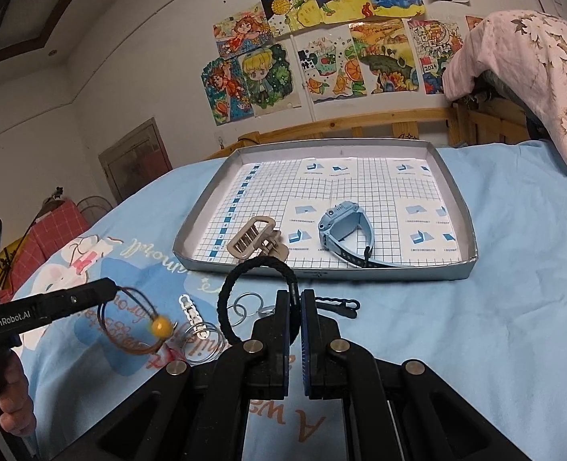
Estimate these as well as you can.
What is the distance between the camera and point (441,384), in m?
Close to 0.052 m.

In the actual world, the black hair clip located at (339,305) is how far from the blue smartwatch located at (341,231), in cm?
I'd say 9.0 cm.

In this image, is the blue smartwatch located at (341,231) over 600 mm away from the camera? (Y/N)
N.

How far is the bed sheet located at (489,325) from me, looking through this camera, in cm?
Close to 13.1 cm.

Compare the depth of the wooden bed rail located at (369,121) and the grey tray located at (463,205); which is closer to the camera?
The closer one is the grey tray.

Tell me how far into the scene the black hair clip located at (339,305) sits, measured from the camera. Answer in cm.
Roughly 20.6 cm.

